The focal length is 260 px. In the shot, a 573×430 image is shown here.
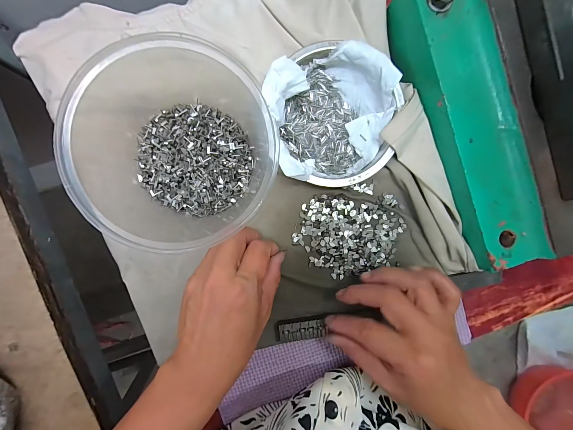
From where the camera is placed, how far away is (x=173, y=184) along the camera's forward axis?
9.08 inches

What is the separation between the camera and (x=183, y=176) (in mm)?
227

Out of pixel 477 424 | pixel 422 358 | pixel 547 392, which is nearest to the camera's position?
pixel 422 358

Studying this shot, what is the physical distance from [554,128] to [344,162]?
0.517 feet

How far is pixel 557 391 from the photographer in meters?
1.07

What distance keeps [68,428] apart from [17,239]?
164mm

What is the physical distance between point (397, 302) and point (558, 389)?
58.87 inches

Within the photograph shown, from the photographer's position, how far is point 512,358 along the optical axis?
3.543ft

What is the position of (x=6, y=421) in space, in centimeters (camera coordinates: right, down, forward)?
(-21.2, 15.6, 19.7)

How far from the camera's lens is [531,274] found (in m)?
0.29

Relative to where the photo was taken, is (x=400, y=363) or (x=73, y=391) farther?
(x=73, y=391)

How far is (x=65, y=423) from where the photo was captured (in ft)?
0.71

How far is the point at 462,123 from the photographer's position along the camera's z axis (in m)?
0.21

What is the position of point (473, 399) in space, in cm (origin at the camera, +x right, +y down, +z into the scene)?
(14.1, 13.9, 19.6)

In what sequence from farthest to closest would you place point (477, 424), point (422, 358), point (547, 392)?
point (547, 392)
point (477, 424)
point (422, 358)

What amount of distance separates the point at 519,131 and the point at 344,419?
0.884 ft

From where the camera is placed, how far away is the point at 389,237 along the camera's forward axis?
256mm

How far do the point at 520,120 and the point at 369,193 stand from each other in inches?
4.97

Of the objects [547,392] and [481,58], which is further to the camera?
[547,392]

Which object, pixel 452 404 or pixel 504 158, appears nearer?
pixel 452 404

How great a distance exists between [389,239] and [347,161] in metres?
0.09

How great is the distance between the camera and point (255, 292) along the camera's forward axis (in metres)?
0.18

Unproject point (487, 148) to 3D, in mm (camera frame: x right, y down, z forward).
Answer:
(164, -55, 213)
